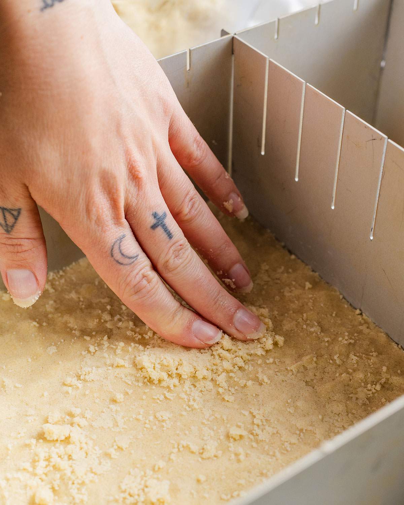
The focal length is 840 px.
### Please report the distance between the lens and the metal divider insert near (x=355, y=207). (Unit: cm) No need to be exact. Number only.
41

